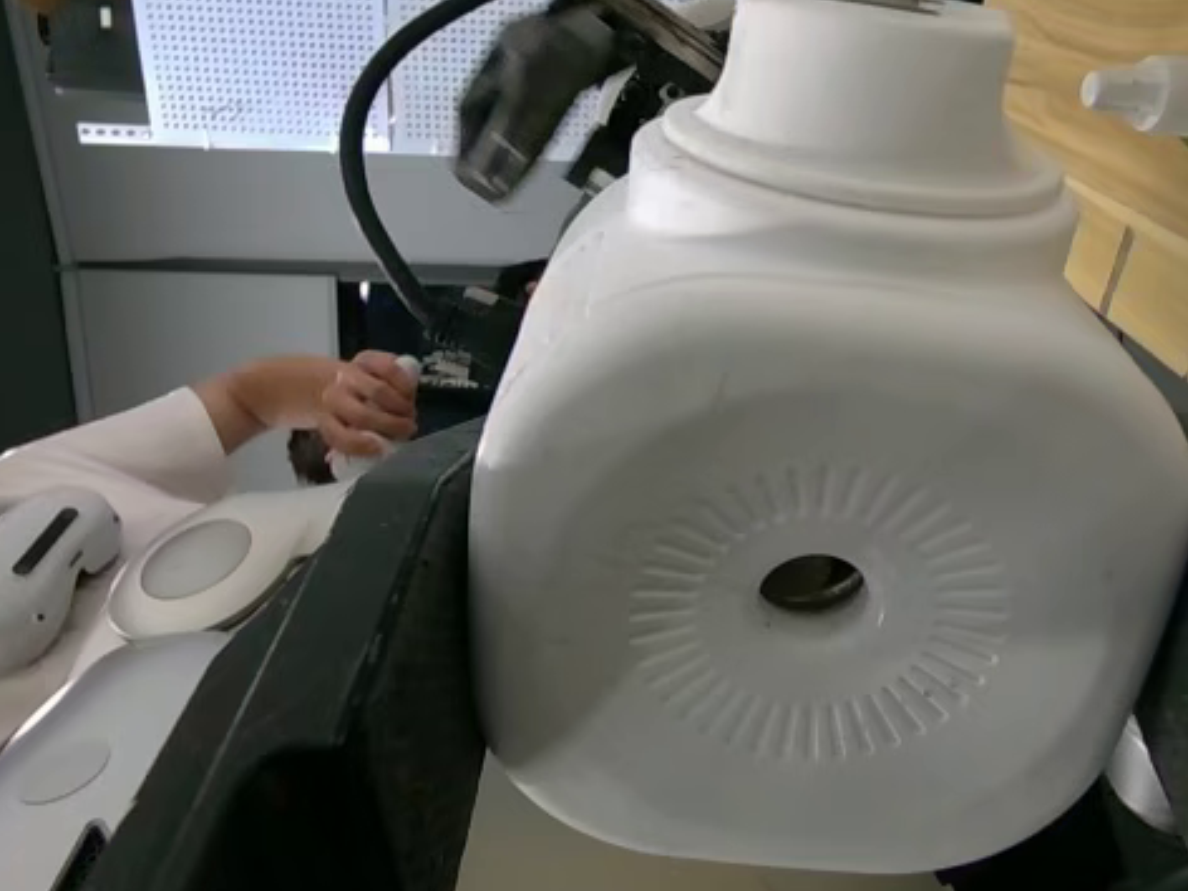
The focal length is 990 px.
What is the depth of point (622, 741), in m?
0.081
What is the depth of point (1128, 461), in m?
0.069
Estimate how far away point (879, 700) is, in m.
0.081
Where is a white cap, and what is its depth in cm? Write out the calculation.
Pixel: (1166, 94)
Edges: (1148, 59), (1148, 132)
Size in the image = 132 - 59 = 73 px
Physical size ≈ 2.6 cm
Depth = focal length × physical size / size in the image = 990 × 2.6 / 73 = 35.3 cm
